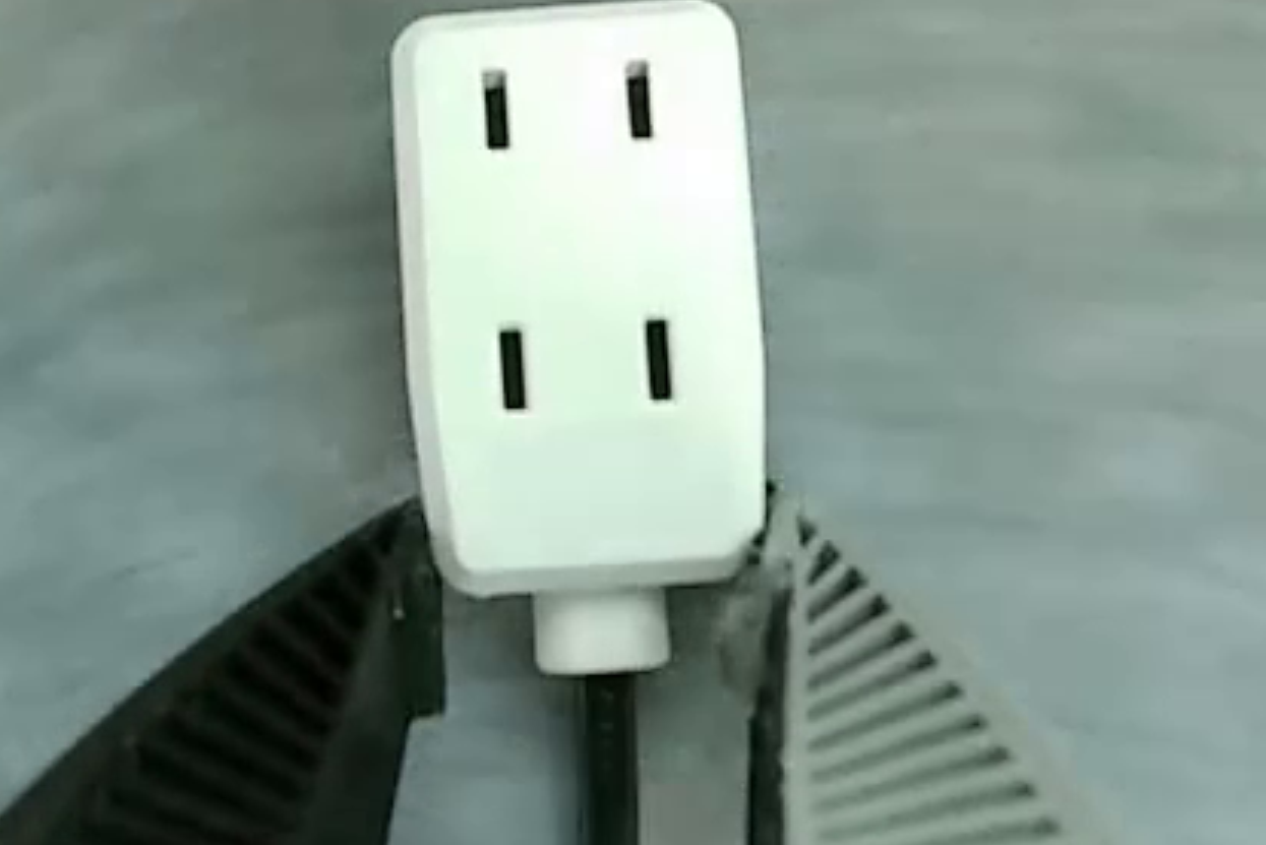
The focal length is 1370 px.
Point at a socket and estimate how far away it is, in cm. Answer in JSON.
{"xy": [578, 300], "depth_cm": 12.1}
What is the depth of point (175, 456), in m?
0.16
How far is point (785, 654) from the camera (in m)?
0.10
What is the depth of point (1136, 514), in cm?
14.8
